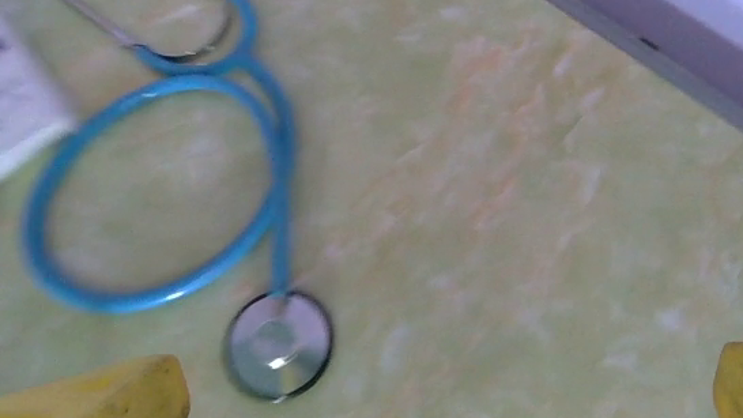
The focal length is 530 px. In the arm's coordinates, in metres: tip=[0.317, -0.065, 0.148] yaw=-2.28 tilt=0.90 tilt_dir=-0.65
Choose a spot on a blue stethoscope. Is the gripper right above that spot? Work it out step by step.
Blue stethoscope: pixel (279, 335)
Spot straight below the gripper: (476, 408)
Gap right in the picture ≈ -0.083 m
Gap up in the picture ≈ 0.030 m
Picture right, in the arm's axes = (cos(yaw), sin(yaw)) = (cos(-2.28), sin(-2.28)) = (-0.651, -0.759)
Picture up, in the arm's axes = (-sin(yaw), cos(yaw)) = (0.759, -0.651)
Move = gap right × picture right + gap up × picture up = -0.083 × (-0.651, -0.759) + 0.030 × (0.759, -0.651) = (0.077, 0.043) m
Goal = tip + move = (0.317, -0.065) + (0.077, 0.043) = (0.394, -0.022) m
Distance to move = √(0.077² + 0.043²) = 0.088 m
Lined up (within 0.02 m)? 0.088 ≥ 0.02, so no
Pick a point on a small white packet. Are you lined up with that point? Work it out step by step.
Small white packet: pixel (37, 117)
Spot straight below the gripper: (476, 408)
Gap right in the picture ≈ -0.217 m
Gap up in the picture ≈ 0.139 m
Picture right, in the arm's axes = (cos(yaw), sin(yaw)) = (cos(-2.28), sin(-2.28)) = (-0.651, -0.759)
Picture up, in the arm's axes = (-sin(yaw), cos(yaw)) = (0.759, -0.651)
Move = gap right × picture right + gap up × picture up = -0.217 × (-0.651, -0.759) + 0.139 × (0.759, -0.651) = (0.247, 0.074) m
Goal = tip + move = (0.317, -0.065) + (0.247, 0.074) = (0.564, 0.009) m
Distance to move = √(0.247² + 0.074²) = 0.258 m
Lined up (within 0.02 m)? 0.258 ≥ 0.02, so no
